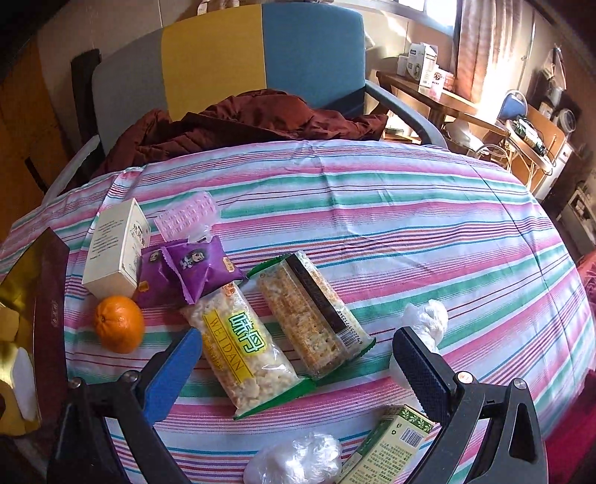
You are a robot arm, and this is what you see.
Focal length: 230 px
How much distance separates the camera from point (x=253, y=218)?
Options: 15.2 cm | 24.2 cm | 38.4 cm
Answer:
24.2 cm
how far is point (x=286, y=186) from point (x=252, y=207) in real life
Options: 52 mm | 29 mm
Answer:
52 mm
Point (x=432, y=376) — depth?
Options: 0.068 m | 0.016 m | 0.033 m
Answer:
0.068 m
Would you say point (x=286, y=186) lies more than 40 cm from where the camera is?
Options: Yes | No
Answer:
No
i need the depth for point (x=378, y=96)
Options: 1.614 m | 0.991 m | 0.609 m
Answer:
0.609 m
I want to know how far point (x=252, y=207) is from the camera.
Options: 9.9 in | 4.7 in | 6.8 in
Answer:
9.9 in
